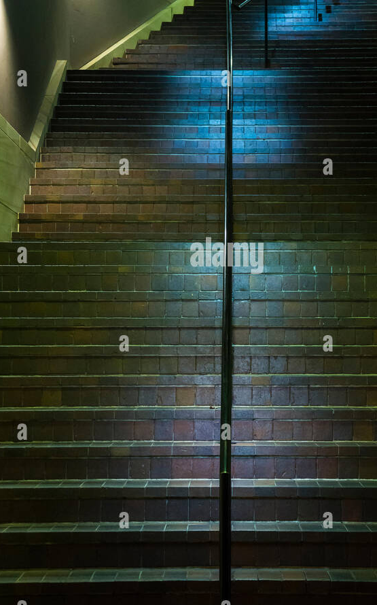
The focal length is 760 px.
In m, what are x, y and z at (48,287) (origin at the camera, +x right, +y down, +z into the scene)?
(-0.92, -0.10, 5.11)

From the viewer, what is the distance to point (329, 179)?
6.47 metres

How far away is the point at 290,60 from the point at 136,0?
3134mm

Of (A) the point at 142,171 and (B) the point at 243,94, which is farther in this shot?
(B) the point at 243,94

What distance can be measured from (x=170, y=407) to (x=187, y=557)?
913 millimetres

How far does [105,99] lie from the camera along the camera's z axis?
27.0 feet

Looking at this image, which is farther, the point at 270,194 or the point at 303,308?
the point at 270,194

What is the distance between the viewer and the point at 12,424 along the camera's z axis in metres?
4.05

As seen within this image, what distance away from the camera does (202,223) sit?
19.6 ft

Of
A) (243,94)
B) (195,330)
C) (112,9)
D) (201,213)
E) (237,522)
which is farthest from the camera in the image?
(112,9)

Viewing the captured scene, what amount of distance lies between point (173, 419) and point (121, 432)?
11.0 inches

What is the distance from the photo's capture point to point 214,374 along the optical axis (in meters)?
4.31

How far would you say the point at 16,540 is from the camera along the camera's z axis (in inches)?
136

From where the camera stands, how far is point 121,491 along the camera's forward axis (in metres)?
3.62

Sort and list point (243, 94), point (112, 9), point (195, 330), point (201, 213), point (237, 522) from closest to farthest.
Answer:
point (237, 522) < point (195, 330) < point (201, 213) < point (243, 94) < point (112, 9)

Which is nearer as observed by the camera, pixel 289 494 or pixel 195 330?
pixel 289 494

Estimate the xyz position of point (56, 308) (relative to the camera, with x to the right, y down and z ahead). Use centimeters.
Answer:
(-83, 4, 487)

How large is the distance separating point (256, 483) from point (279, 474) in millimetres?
153

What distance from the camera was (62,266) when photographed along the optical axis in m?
5.20

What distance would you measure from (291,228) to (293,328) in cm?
135

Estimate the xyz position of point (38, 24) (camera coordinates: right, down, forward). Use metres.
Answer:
(-1.46, -2.70, 7.46)

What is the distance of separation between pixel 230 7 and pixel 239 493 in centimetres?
576

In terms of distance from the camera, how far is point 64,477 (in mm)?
3824
